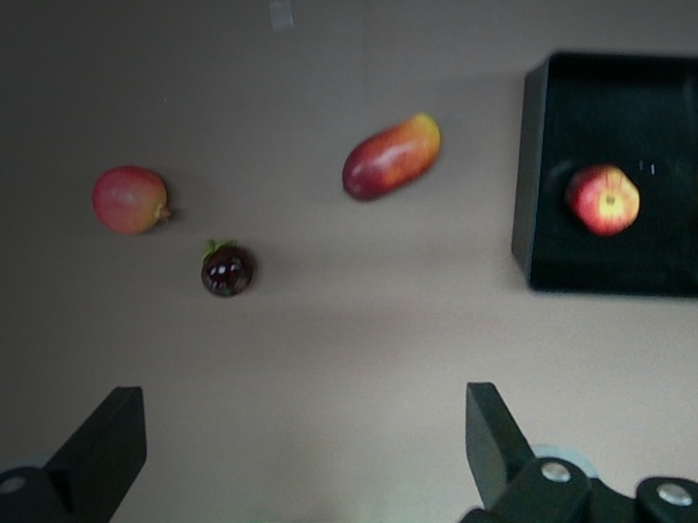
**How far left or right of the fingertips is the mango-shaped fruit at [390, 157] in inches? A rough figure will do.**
right by 2

